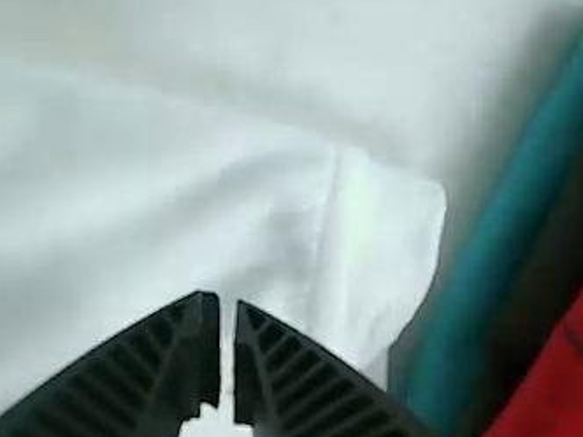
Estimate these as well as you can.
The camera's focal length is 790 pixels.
The estimated depth of the surface at x=136, y=7 from the camera is 16.8 cm.
The photo places the white shirt at pixel x=35, y=225 at a depth of 17.9 cm.
The photo places the surface at x=213, y=90 at a depth of 17.3 cm.
Taking the surface at x=287, y=379 as the reference, the surface at x=554, y=199 is farther away by 5.3 cm.
The surface at x=497, y=32 lies at roughly 17.4 cm from the camera.
In this image, the depth of the surface at x=420, y=365 is roughly 18.3 cm.
Along the camera's viewing axis, the surface at x=130, y=274 is 18.3 cm out.
